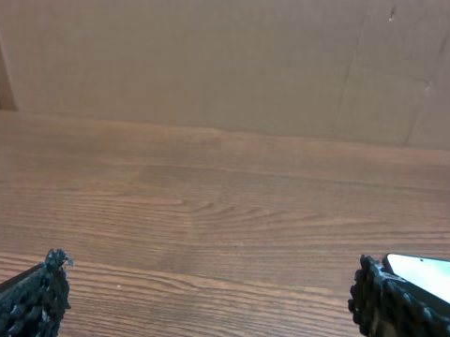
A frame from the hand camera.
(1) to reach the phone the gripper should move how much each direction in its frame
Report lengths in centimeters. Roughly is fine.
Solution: Shift 23 centimeters right, 16 centimeters down and 16 centimeters forward.
